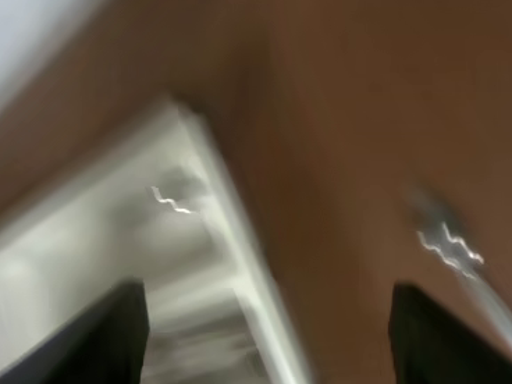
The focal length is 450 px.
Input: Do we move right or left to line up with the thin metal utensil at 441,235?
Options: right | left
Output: right
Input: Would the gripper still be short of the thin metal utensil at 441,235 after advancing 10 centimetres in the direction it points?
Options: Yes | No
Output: Yes
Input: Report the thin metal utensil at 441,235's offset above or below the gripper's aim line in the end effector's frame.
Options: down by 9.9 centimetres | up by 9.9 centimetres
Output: down by 9.9 centimetres
